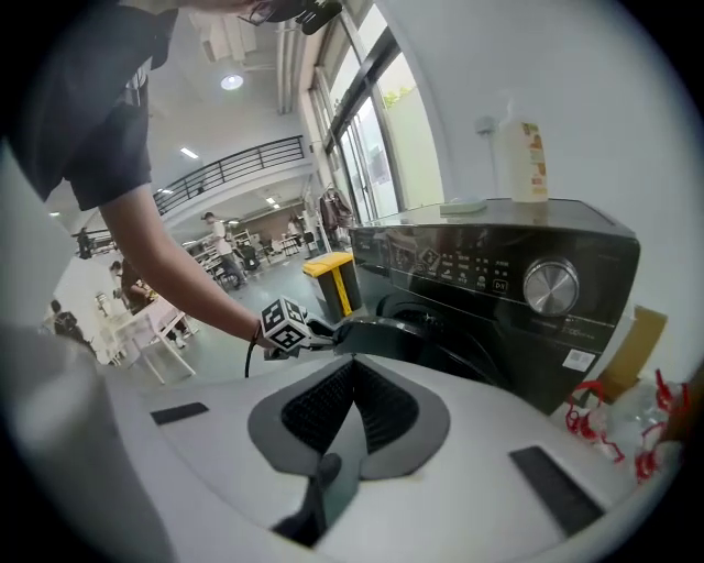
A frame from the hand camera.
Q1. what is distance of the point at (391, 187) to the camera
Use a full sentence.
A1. The camera sees the point at (391, 187) at a depth of 2.11 m.

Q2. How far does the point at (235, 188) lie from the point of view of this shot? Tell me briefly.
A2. The point at (235, 188) is at a depth of 4.07 m.

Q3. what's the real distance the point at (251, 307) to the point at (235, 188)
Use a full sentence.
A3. The vector from the point at (251, 307) to the point at (235, 188) has a length of 4.05 m.

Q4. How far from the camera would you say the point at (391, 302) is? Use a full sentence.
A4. The point at (391, 302) lies at roughly 0.45 m from the camera.

